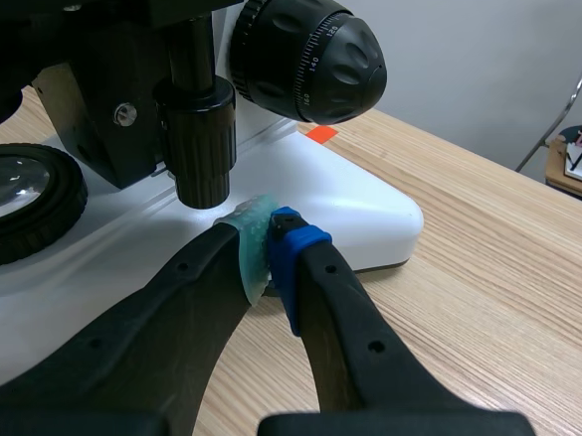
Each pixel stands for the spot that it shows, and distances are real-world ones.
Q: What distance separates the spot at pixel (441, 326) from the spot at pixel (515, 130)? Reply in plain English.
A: Straight-line distance, the spot at pixel (441, 326) to the spot at pixel (515, 130): 108.9 cm.
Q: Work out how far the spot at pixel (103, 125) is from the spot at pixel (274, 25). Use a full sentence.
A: The segment joining the spot at pixel (103, 125) and the spot at pixel (274, 25) has a length of 7.5 cm.
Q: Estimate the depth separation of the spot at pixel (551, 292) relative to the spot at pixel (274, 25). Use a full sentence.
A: Along the optical axis, the spot at pixel (551, 292) lies beyond the spot at pixel (274, 25) by 9.2 cm.
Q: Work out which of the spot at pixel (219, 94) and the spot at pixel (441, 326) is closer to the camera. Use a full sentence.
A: Looking at the spot at pixel (219, 94) and the spot at pixel (441, 326), the camera sits closer to the spot at pixel (219, 94).
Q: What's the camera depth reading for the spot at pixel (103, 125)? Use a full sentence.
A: In this image, the depth of the spot at pixel (103, 125) is roughly 14.8 cm.
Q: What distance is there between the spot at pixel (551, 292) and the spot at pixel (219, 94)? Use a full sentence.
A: The distance separating the spot at pixel (551, 292) and the spot at pixel (219, 94) is roughly 23.9 cm.
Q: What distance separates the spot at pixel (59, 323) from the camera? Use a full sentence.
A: The estimated depth of the spot at pixel (59, 323) from the camera is 15.2 cm.
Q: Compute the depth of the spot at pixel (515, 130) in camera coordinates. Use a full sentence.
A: The z-distance from the camera to the spot at pixel (515, 130) is 109.5 cm.
